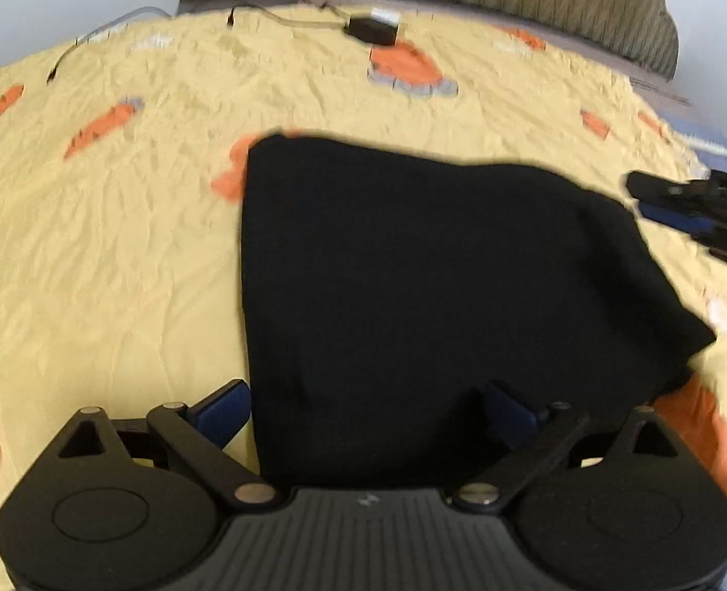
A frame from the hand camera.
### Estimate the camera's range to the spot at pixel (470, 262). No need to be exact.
about 0.22 m

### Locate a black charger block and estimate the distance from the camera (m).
(371, 30), 0.44 m

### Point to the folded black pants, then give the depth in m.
(429, 293), 0.20 m

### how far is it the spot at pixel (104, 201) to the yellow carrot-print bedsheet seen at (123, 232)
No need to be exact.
about 0.04 m

